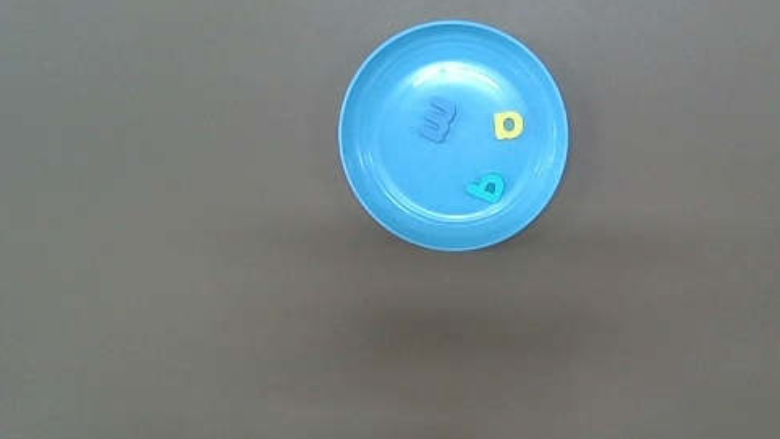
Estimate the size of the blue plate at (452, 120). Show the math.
Actual size ≈ 19.6 cm
Edge pixels: (453, 21), (453, 250)
Apparent size = 250 - 21 = 229 px
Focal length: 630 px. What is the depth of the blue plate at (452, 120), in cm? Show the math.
Depth = focal length · actual size / apparent size = 630 · 19.6 / 229 = 53.9 cm
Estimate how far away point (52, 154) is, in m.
0.569
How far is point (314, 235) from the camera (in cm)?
58.3
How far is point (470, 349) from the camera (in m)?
0.605
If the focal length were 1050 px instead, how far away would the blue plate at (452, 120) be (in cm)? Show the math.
Depth = focal length · actual size / apparent size = 1050 · 19.6 / 229 = 89.9 cm
